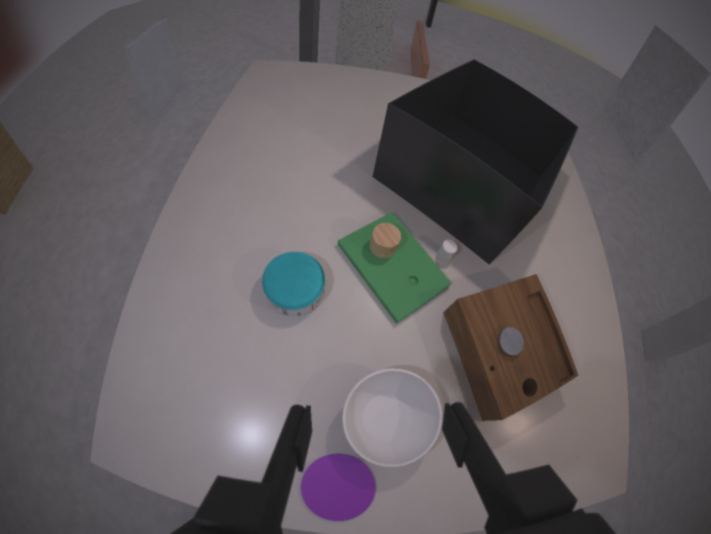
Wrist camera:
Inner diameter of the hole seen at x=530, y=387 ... 26 millimetres
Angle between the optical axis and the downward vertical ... 27 deg
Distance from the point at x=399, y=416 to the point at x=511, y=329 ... 184 millimetres
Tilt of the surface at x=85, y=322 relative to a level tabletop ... 0 deg
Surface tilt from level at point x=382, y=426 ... 0 deg
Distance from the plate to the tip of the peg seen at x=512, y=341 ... 9 millimetres
